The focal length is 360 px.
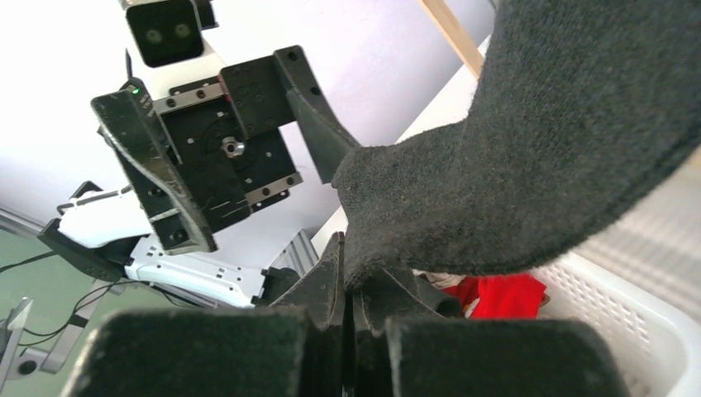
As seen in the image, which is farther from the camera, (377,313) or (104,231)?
(104,231)

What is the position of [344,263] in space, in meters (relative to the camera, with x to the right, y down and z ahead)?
(-0.003, 0.019, 0.107)

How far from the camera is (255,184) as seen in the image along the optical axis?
262mm

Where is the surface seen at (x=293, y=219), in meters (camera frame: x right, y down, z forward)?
(-0.152, 0.053, 0.900)

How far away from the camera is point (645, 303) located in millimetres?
249

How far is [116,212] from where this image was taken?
0.421m

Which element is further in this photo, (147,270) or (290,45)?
(290,45)

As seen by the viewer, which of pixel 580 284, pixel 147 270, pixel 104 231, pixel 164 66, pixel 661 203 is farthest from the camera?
pixel 147 270

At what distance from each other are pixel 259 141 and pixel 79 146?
2.130ft

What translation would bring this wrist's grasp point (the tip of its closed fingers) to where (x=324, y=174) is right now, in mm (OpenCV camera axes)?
(-19, -34, 102)

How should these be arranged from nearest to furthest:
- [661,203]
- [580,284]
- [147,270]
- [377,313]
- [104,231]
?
[377,313]
[580,284]
[661,203]
[104,231]
[147,270]

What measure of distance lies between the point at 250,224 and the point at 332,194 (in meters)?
0.213

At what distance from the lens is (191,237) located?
0.177 metres

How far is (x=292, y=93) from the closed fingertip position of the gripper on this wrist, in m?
0.138

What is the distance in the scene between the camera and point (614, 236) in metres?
0.387

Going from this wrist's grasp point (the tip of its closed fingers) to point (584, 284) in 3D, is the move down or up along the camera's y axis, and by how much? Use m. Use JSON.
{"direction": "down", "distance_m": 0.056}

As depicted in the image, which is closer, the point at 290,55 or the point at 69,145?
the point at 290,55

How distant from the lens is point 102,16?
0.625m

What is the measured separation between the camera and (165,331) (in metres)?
0.032

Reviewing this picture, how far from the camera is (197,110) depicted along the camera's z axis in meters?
0.245

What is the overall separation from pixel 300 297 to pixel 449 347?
2.21 inches

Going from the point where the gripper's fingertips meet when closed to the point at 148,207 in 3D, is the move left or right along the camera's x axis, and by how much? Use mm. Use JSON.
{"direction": "left", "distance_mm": 120}

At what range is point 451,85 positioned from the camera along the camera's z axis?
0.795m

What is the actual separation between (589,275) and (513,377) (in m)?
0.313

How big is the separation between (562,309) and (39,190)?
92.4 cm

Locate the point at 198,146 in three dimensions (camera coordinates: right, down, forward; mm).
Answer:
(-106, -36, 243)

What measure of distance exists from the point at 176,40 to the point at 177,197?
0.123 metres
